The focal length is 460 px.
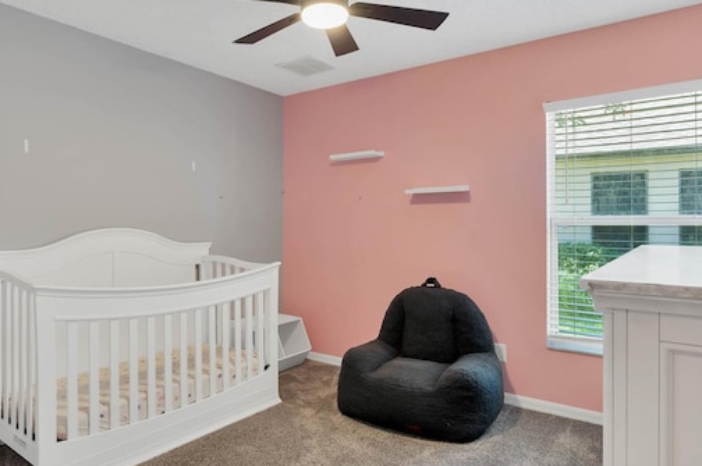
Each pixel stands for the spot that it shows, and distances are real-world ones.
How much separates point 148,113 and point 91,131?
1.45 ft

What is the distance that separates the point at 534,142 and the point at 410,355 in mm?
1671

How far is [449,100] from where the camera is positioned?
348 cm

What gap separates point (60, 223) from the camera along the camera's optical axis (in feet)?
9.08

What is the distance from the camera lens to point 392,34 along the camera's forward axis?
117 inches

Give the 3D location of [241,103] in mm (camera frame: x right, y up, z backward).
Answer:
(-957, 1129, -3970)

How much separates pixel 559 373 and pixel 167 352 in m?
2.44

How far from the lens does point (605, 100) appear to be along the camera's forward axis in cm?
290

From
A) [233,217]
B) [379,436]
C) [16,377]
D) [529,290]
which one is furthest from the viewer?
[233,217]

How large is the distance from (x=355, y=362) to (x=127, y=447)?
1347 mm

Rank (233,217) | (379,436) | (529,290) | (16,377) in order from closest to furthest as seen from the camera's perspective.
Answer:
(16,377), (379,436), (529,290), (233,217)

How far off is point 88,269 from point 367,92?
2.51 m

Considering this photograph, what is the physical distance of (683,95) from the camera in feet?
8.89

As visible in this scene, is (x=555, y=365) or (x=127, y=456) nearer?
(x=127, y=456)

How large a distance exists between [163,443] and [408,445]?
4.36 ft

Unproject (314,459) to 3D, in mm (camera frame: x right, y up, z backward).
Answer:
(-195, -1181, -2390)

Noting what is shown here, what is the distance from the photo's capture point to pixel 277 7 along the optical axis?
8.50ft

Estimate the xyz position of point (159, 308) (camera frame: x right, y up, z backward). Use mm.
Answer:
(-1017, -399, -2395)

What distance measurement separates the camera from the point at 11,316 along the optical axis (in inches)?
90.6

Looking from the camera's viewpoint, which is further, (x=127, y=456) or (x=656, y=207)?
(x=656, y=207)

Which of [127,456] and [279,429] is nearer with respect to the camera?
[127,456]

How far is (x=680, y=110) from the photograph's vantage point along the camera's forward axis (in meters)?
2.73

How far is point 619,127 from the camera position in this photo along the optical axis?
9.54 ft
